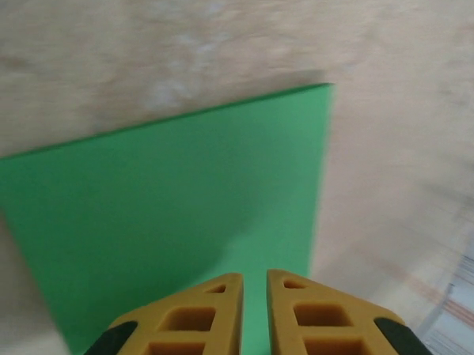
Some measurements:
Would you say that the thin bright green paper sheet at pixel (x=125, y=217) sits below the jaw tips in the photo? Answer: No
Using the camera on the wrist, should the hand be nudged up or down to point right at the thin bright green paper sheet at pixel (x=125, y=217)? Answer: Up
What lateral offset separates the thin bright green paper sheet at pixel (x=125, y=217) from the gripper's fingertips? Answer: 3.2 centimeters left
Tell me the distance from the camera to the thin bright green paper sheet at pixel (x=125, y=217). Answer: About 7.7 centimeters
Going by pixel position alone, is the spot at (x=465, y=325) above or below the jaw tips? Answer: Below
